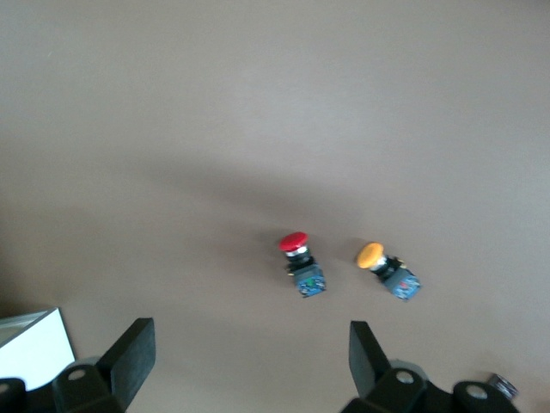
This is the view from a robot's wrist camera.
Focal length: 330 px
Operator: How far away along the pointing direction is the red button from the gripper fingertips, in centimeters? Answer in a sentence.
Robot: In the gripper's forward direction, the gap from the tips to the red button measures 25.3 cm.
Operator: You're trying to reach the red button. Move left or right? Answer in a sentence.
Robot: To reach the red button, the hand has to go right.
